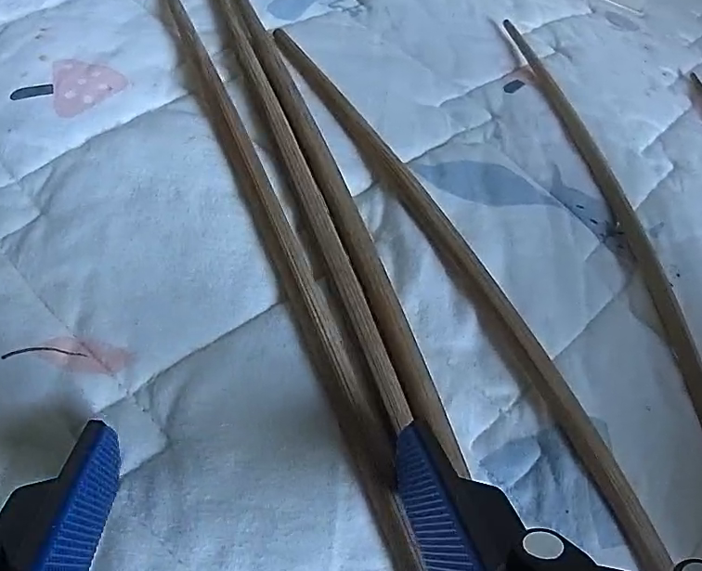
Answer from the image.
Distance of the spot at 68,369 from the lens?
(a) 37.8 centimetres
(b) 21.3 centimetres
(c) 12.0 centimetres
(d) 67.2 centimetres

(c) 12.0 centimetres

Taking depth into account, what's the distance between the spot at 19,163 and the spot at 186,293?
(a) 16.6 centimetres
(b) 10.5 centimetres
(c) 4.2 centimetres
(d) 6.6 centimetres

(d) 6.6 centimetres

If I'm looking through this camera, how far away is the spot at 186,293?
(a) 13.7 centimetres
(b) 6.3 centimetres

(a) 13.7 centimetres

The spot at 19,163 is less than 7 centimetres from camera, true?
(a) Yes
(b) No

(b) No

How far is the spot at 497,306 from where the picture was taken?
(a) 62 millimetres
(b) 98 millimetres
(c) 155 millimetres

(c) 155 millimetres

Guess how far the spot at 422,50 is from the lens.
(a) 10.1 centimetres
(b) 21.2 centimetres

(b) 21.2 centimetres

